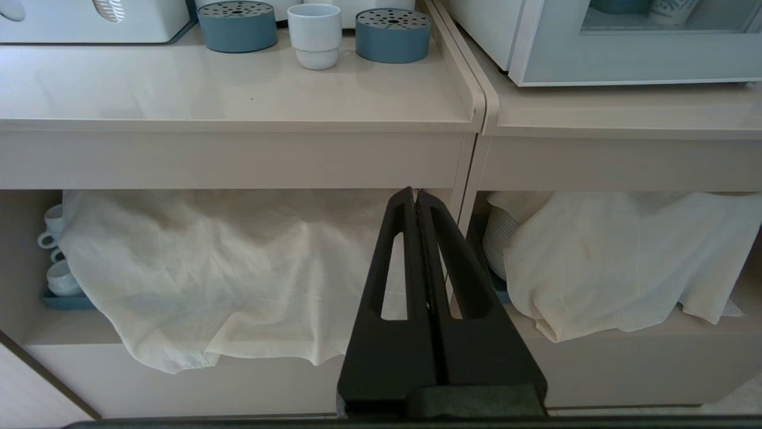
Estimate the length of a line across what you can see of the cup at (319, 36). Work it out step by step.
Real size ~ 7.0 cm
Endpoints: (290, 38), (341, 35)
Size in pixels = sqrt((341 - 290)**2 + (38 - 35)**2) = 51 px
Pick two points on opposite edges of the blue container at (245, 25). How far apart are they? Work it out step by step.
Real size ~ 11.2 cm
Endpoints: (201, 30), (276, 22)
Size in pixels = sqrt((276 - 201)**2 + (30 - 22)**2) = 75 px
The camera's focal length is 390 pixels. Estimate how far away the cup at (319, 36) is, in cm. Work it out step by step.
Depth = focal length * real size / size in pixels = 390 * 7.0 / 51 = 53.5 cm
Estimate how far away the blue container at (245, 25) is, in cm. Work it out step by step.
Depth = focal length * real size / size in pixels = 390 * 11.2 / 75 = 58.2 cm
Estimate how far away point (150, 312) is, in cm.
76.4
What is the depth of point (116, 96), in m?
0.475
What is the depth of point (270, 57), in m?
0.593
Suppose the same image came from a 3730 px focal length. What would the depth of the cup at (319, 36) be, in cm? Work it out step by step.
Depth = focal length * real size / size in pixels = 3730 * 7.0 / 51 = 512.0 cm
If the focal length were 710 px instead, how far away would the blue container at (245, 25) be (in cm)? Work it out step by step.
Depth = focal length * real size / size in pixels = 710 * 11.2 / 75 = 106.0 cm
